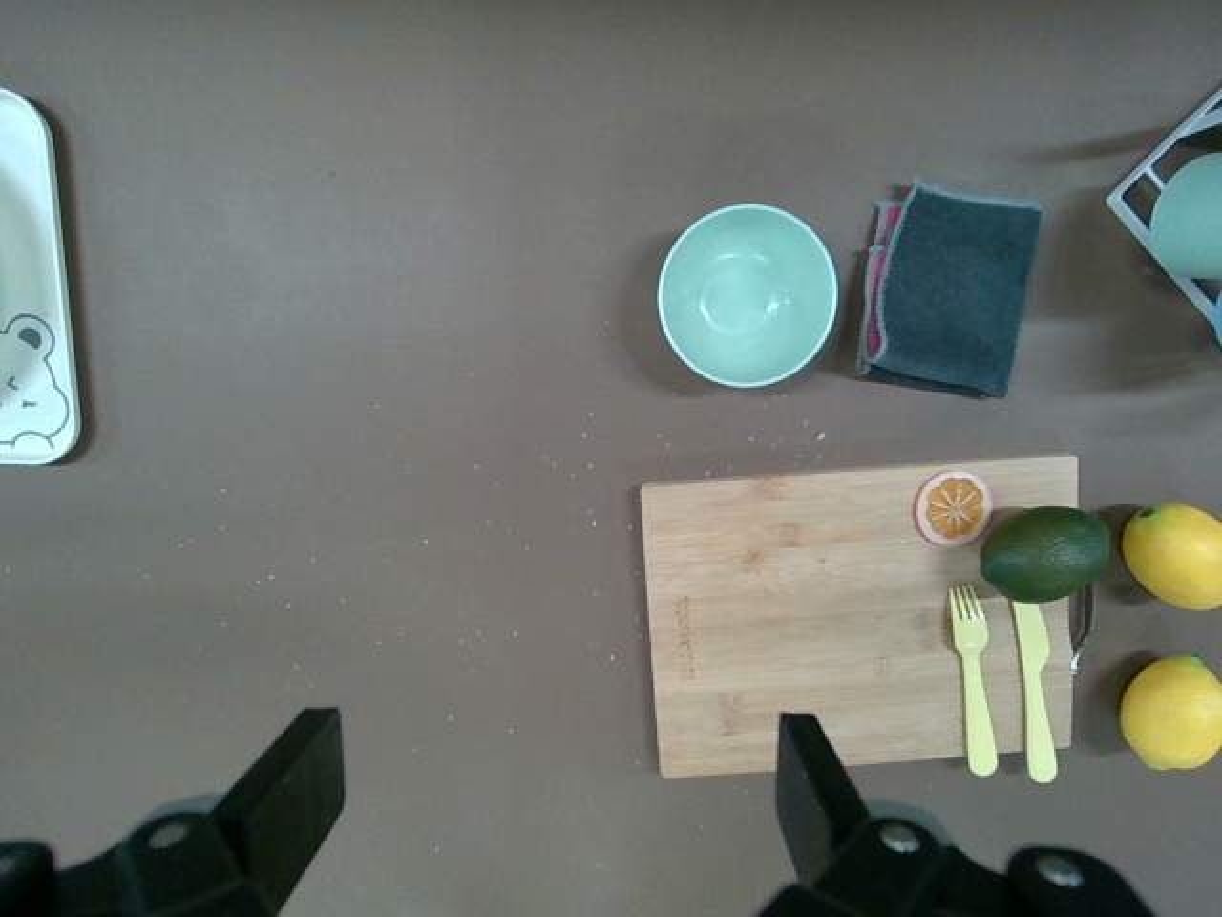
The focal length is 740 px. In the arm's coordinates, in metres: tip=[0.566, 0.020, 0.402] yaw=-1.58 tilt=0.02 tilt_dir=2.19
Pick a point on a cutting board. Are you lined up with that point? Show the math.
Cutting board: at (795, 587)
Spot straight below the gripper: (603, 473)
Error right in the image ≈ 0.146 m
Error up in the image ≈ -0.088 m
Image right, in the arm's axes = (cos(yaw), sin(yaw)) = (cos(-1.58), sin(-1.58)) = (-0.009, -1.000)
Image up, in the arm's axes = (-sin(yaw), cos(yaw)) = (1.000, -0.009)
Move = error right × image right + error up × image up = 0.146 × (-0.009, -1.000) + (-0.088) × (1.000, -0.009) = (-0.089, -0.145) m
Target = tip + move = (0.566, 0.020) + (-0.089, -0.145) = (0.477, -0.125) m
Length of the move = √((-0.089)² + (-0.145)²) = 0.170 m
Lined up (within 0.02 m)? 0.170 ≥ 0.02, so no
